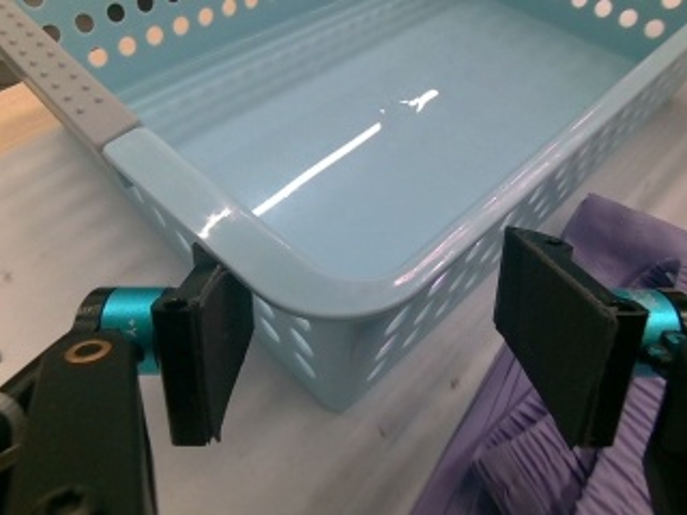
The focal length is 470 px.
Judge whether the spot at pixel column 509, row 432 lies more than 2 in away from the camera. yep
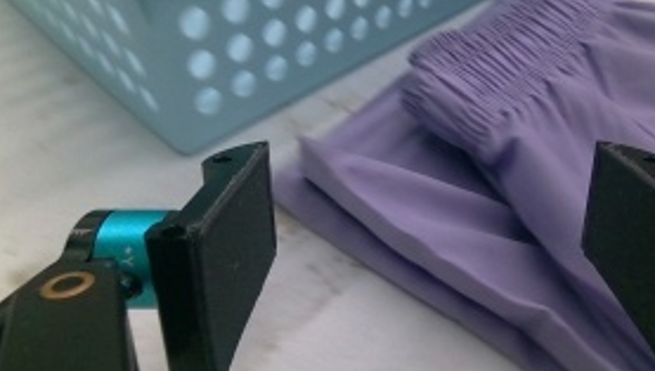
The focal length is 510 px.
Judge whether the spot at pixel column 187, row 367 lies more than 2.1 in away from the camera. yep
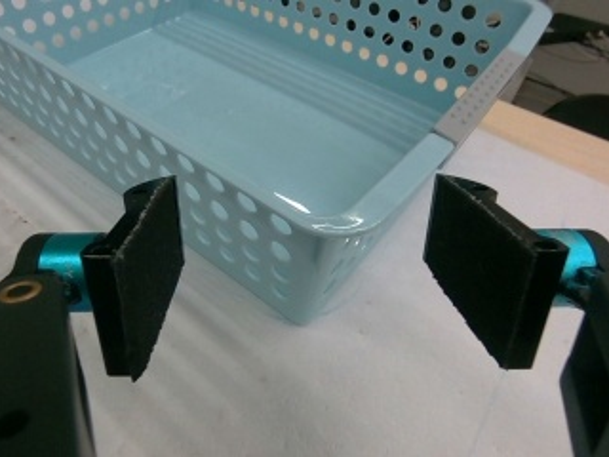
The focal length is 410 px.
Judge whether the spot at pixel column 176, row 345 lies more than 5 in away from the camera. yep
